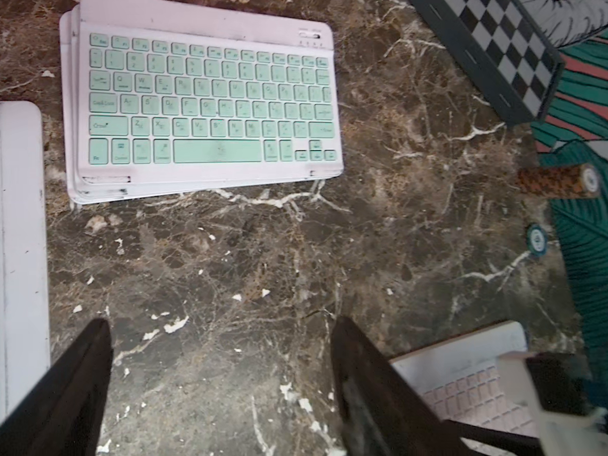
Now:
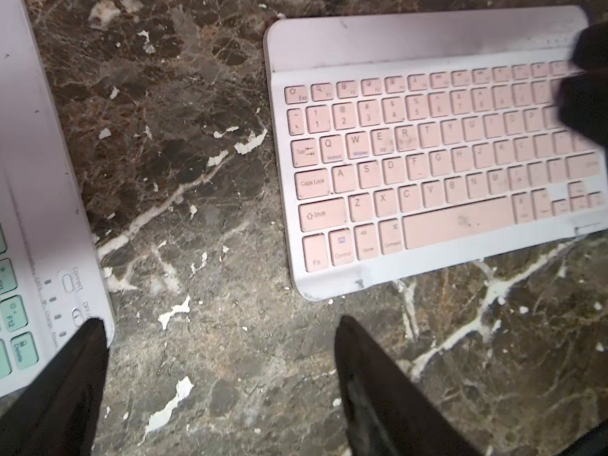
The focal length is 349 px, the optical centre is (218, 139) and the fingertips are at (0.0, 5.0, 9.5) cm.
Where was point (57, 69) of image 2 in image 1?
[56, 260]
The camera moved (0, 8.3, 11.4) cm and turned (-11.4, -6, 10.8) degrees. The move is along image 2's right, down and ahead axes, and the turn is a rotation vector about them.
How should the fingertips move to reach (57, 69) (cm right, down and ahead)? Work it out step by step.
Same point in image 1: (56, 260)
Lens distortion: small, but non-square pixels can throw off triangulation
Depth ≈ 17.7 cm
Right of the camera ≈ -8.2 cm
Down from the camera ≈ -3.3 cm
Offset = (right, down, depth) − fingertips = (-8.2, -3.3, 17.7) − (0.0, 5.0, 9.5) = (-8.2, -8.3, 8.2) cm
Would closing now pinch that exact spot? no
